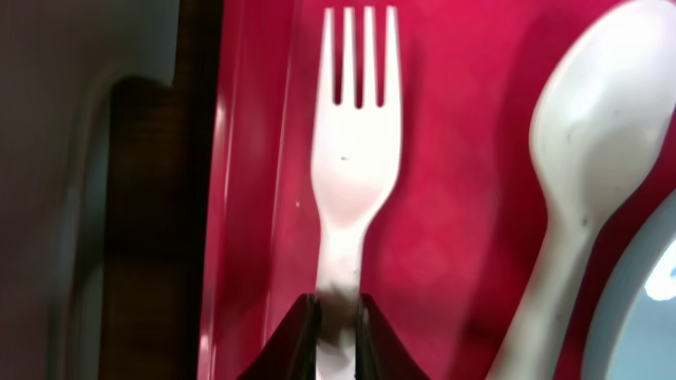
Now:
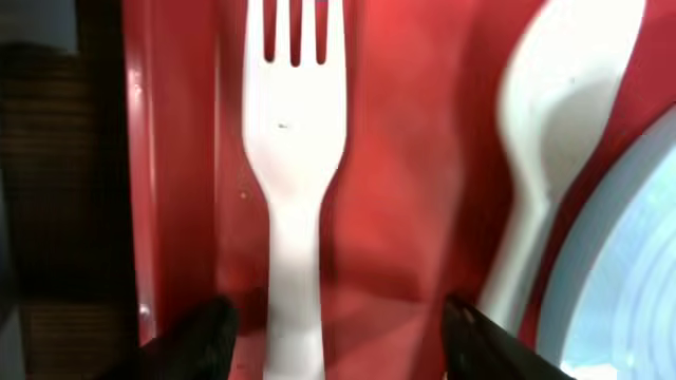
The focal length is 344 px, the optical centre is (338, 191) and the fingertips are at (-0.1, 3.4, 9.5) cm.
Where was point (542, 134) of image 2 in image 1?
[582, 163]
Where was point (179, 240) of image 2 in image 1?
[241, 239]
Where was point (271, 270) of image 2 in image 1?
[319, 282]
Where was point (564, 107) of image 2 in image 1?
[609, 139]
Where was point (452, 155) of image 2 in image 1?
[492, 182]
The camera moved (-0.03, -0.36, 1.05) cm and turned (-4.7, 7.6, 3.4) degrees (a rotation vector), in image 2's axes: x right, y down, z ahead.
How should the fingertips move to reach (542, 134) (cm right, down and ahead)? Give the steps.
Same point in image 1: (582, 163)
Lens distortion: small
Corrected for the turn = (582, 163) rotated by (4.7, -7.6, -3.4) degrees = (519, 125)
Disparity in x = 519 − 542 = -23 px
Pixels from centre = 519 − 338 = 181 px
Depth = (focal length × move right − pixels from centre × move ahead) ÷ disparity = (344 × (-0.03) − 181 × 1.05) ÷ (-23) = (-10.32 − 190.05) ÷ (-23) = -200.37 ÷ (-23) = 8.7 cm
Right of the camera = (x − centre x) × depth ÷ focal length = (542 − 338) × 8.7 ÷ 344 = 5.2 cm
Down from the camera = (y − centre y) × depth ÷ focal length = (134 − 191) × 8.7 ÷ 344 = -1.4 cm
Offset = (right, down, depth) − fingertips = (5.2, -1.4, 8.7) − (-0.1, 3.4, 9.5) = (5.3, -4.8, -0.8) cm
Between the fingers? no
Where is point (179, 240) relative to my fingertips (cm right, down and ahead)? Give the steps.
Same point in image 1: (241, 239)
Lens distortion: small
Corrected for the turn = (241, 239) rotated by (4.7, -7.6, -3.4) degrees = (193, 219)
Disparity in y = 219 − 240 = -21 px
Pixels from centre = 219 − 191 = 28 px
Depth = (focal length × move down − pixels from centre × move ahead) ÷ disparity = (344 × (-0.36) − 28 × 1.05) ÷ (-21) = (-123.84 − 29.4) ÷ (-21) = -153.24 ÷ (-21) = 7.3 cm
Right of the camera = (x − centre x) × depth ÷ focal length = (179 − 338) × 7.3 ÷ 344 = -3.4 cm
Down from the camera = (y − centre y) × depth ÷ focal length = (240 − 191) × 7.3 ÷ 344 = 1.0 cm
Offset = (right, down, depth) − fingertips = (-3.4, 1.0, 7.3) − (-0.1, 3.4, 9.5) = (-3.3, -2.4, -2.2) cm
Between the fingers? no
